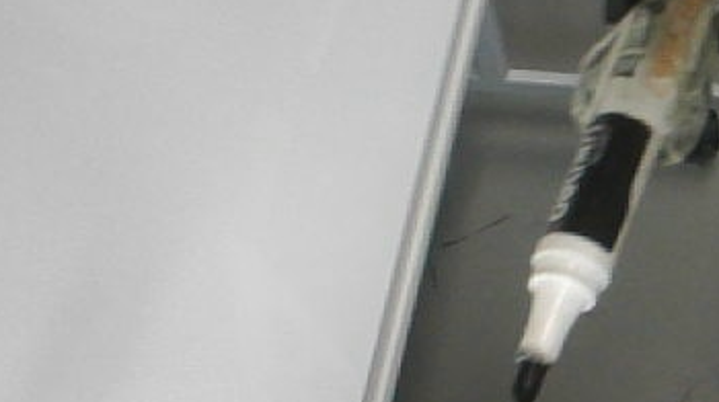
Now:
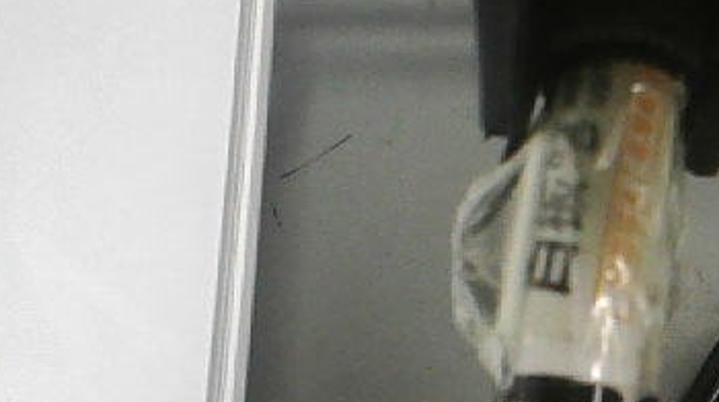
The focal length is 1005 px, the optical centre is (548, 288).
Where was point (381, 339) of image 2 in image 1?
[511, 398]
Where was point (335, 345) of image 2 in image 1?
[470, 398]
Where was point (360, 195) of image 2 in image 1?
[509, 268]
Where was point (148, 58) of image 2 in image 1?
[379, 77]
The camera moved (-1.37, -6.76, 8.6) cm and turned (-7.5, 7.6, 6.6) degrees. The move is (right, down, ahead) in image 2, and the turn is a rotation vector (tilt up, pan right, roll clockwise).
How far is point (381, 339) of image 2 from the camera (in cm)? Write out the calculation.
Match in image 1: (511, 398)
Lens distortion: small
Without the rotation = (511, 398) rotated by (7.5, -7.6, -6.6) degrees = (382, 278)
Disparity in y = 278 - 339 = -61 px
Pixels from centre = 278 - 288 = -10 px
Depth = (focal length * move down - pixels from centre * move ahead) / disparity = (1005 * (-6.76) - (-10) * 8.6) / (-61) = (-6793.8 - (-86)) / (-61) = -6707.8 / (-61) = 110.0 cm
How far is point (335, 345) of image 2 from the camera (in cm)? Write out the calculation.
Match in image 1: (470, 398)
Lens distortion: small
Without the rotation = (470, 398) rotated by (7.5, -7.6, -6.6) degrees = (341, 283)
Disparity in y = 283 - 345 = -62 px
Pixels from centre = 283 - 288 = -5 px
Depth = (focal length * move down - pixels from centre * move ahead) / disparity = (1005 * (-6.76) - (-5) * 8.6) / (-62) = (-6793.8 - (-43)) / (-62) = -6750.8 / (-62) = 108.9 cm
